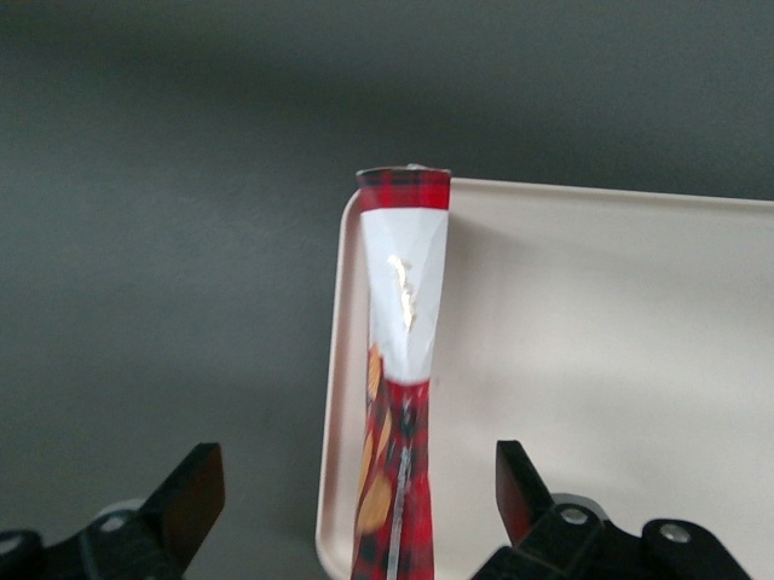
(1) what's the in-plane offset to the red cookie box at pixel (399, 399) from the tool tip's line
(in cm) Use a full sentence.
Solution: To center the red cookie box at pixel (399, 399) on the tool axis, the gripper moves 1.6 centimetres to the right and 0.3 centimetres up.
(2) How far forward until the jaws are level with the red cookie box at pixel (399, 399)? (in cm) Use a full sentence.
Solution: Depth-wise, along the approach, the red cookie box at pixel (399, 399) lies in front of the fingers by 3.5 centimetres.
